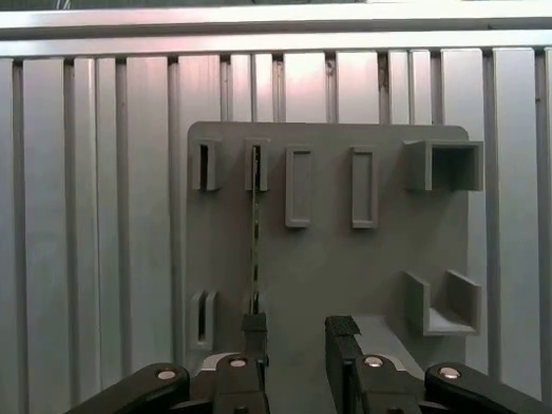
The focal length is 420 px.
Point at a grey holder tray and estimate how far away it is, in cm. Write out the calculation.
Pixel: (363, 212)
Opposite edges: (185, 268), (465, 272)
Size in pixels = sqrt((465 - 185)^2 + (272 - 268)^2) = 280 px
Physical size ≈ 20.5 cm
Distance from the camera = focal length * physical size / size in pixels = 420 * 20.5 / 280 = 30.8 cm
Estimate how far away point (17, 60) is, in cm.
32.0
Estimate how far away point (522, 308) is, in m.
0.310
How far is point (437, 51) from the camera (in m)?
0.316
